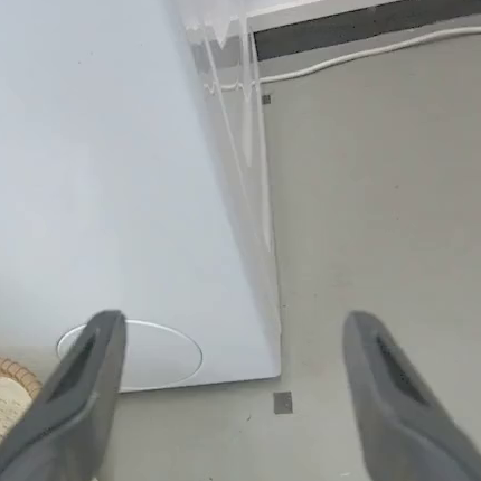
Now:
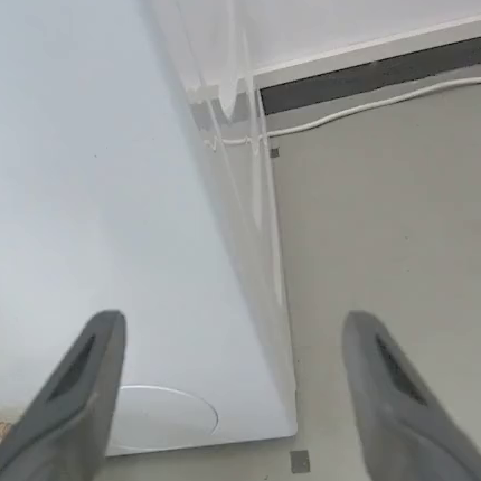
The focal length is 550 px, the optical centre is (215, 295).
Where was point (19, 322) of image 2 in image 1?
[1, 250]
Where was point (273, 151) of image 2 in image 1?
[265, 98]
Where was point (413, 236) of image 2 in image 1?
[403, 185]
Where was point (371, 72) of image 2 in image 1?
[368, 17]
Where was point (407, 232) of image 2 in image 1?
[398, 181]
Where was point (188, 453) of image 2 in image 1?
[172, 394]
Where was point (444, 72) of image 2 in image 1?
[442, 20]
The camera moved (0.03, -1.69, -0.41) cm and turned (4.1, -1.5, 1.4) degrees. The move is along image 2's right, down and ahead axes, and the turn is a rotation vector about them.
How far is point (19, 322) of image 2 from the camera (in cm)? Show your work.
Same point in image 1: (1, 250)
Lens distortion: small
Without the rotation = (1, 250) rotated by (-4.1, 1.5, -1.4) degrees = (17, 295)
Disparity in y = 295 - 322 = -27 px
Pixels from centre = 295 - 295 = 0 px
Depth = (focal length · move down - pixels from centre · move ahead) / disparity = (550 · (-1.69) - 0 · (-0.41)) / (-27) = (-929.5 - 0) / (-27) = -929.5 / (-27) = 34.4 cm
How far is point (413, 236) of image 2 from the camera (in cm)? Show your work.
Same point in image 1: (403, 185)
Lens distortion: small
Without the rotation = (403, 185) rotated by (-4.1, 1.5, -1.4) degrees = (415, 220)
Disparity in y = 220 - 236 = -16 px
Pixels from centre = 220 - 295 = -75 px
Depth = (focal length · move down - pixels from centre · move ahead) / disparity = (550 · (-1.69) - (-75) · (-0.41)) / (-16) = (-929.5 - 30.75) / (-16) = -960.25 / (-16) = 60.0 cm
